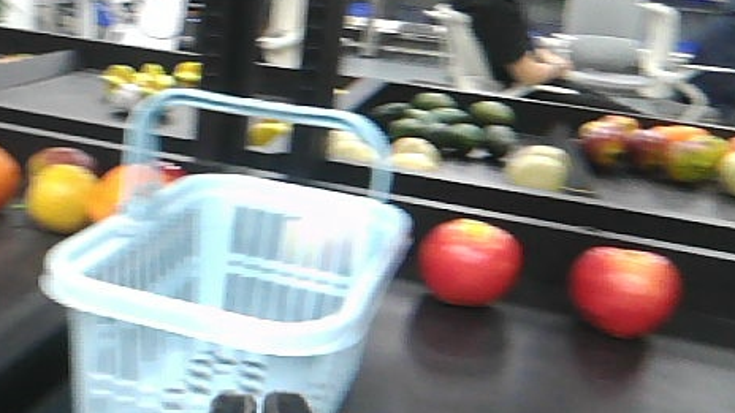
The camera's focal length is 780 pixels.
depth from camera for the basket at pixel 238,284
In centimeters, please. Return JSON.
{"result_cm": 72.4}
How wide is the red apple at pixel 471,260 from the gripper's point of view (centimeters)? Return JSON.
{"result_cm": 10.9}
